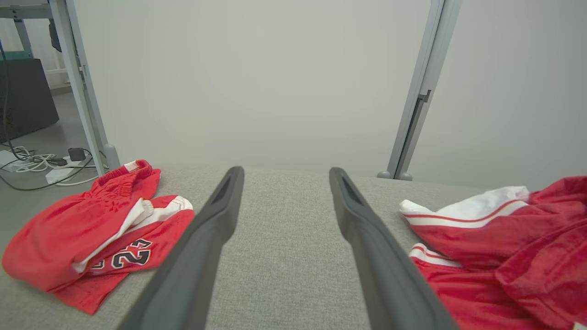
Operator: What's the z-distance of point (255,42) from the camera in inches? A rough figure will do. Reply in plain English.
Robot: About 24 in from the camera.
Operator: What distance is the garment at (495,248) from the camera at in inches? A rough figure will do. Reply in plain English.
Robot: About 9 in.
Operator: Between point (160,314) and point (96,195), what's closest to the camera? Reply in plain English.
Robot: Point (160,314) is nearer the lens.
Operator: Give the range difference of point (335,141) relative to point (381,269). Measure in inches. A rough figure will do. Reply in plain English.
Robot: 25 in, approximately.
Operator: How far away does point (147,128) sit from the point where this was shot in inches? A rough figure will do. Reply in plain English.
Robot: 29 in, roughly.
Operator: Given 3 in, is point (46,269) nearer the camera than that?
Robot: No.
